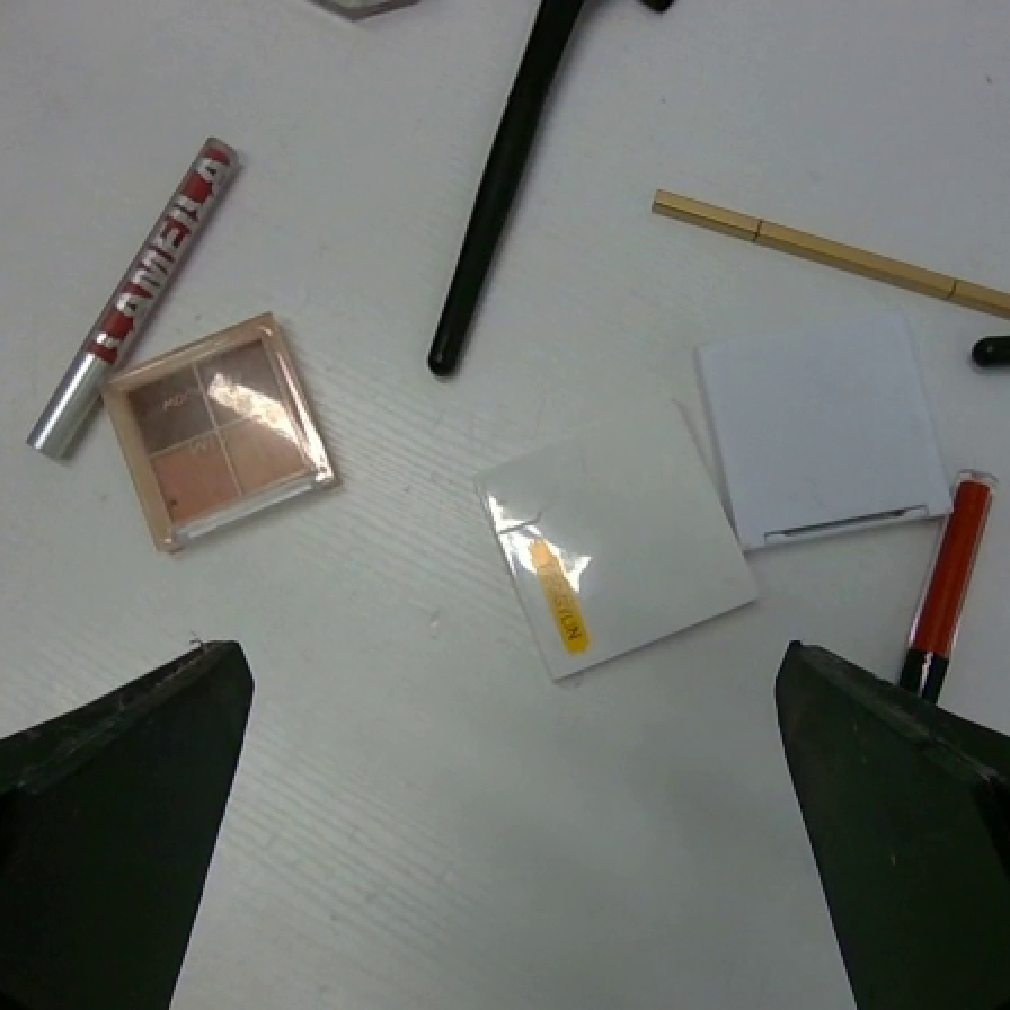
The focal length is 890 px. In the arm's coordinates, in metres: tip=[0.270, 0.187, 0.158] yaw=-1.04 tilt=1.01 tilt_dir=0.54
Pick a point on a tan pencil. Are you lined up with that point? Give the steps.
Tan pencil: pixel (853, 258)
Going straight down, the gripper lands at: (524, 667)
Offset right in the picture ≈ 0.121 m
Offset up in the picture ≈ 0.146 m
Picture right, in the arm's axes = (cos(yaw), sin(yaw)) = (cos(-1.04), sin(-1.04)) = (0.506, -0.862)
Picture up, in the arm's axes = (-sin(yaw), cos(yaw)) = (0.862, 0.506)
Move = offset right · picture right + offset up · picture up = 0.121 · (0.506, -0.862) + 0.146 · (0.862, 0.506) = (0.187, -0.030) m
Target = tip + move = (0.270, 0.187) + (0.187, -0.030) = (0.457, 0.157) m
Distance to move = √(0.187² + (-0.030)²) = 0.189 m
Lined up (within 0.02 m)? 0.189 ≥ 0.02, so no
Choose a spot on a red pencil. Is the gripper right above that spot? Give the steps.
Red pencil: pixel (945, 582)
Going straight down, the gripper lands at: (524, 667)
Offset right in the picture ≈ 0.142 m
Offset up in the picture ≈ 0.027 m
Picture right, in the arm's axes = (cos(yaw), sin(yaw)) = (cos(-1.04), sin(-1.04)) = (0.506, -0.862)
Picture up, in the arm's axes = (-sin(yaw), cos(yaw)) = (0.862, 0.506)
Move = offset right · picture right + offset up · picture up = 0.142 · (0.506, -0.862) + 0.027 · (0.862, 0.506) = (0.095, -0.109) m
Target = tip + move = (0.270, 0.187) + (0.095, -0.109) = (0.365, 0.078) m
Distance to move = √(0.095² + (-0.109)²) = 0.145 m
Lined up (within 0.02 m)? 0.145 ≥ 0.02, so no
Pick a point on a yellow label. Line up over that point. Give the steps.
Yellow label: pixel (562, 598)
Going straight down, the gripper lands at: (524, 667)
Offset right in the picture ≈ 0.013 m
Offset up in the picture ≈ 0.022 m
Picture right, in the arm's axes = (cos(yaw), sin(yaw)) = (cos(-1.04), sin(-1.04)) = (0.506, -0.862)
Picture up, in the arm's axes = (-sin(yaw), cos(yaw)) = (0.862, 0.506)
Move = offset right · picture right + offset up · picture up = 0.013 · (0.506, -0.862) + 0.022 · (0.862, 0.506) = (0.026, 0.000) m
Target = tip + move = (0.270, 0.187) + (0.026, 0.000) = (0.296, 0.187) m
Distance to move = √(0.026² + 0.000²) = 0.026 m
Lined up before the move (within 0.02 m)? 0.026 ≥ 0.02, so no
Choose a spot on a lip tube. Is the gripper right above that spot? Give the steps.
Lip tube: pixel (136, 296)
Going straight down, the gripper lands at: (524, 667)
Offset right in the picture ≈ -0.139 m
Offset up in the picture ≈ 0.133 m
Picture right, in the arm's axes = (cos(yaw), sin(yaw)) = (cos(-1.04), sin(-1.04)) = (0.506, -0.862)
Picture up, in the arm's axes = (-sin(yaw), cos(yaw)) = (0.862, 0.506)
Move = offset right · picture right + offset up · picture up = -0.139 · (0.506, -0.862) + 0.133 · (0.862, 0.506) = (0.044, 0.187) m
Target = tip + move = (0.270, 0.187) + (0.044, 0.187) = (0.314, 0.374) m
Distance to move = √(0.044² + 0.187²) = 0.192 m
Lined up (within 0.02 m)? 0.192 ≥ 0.02, so no
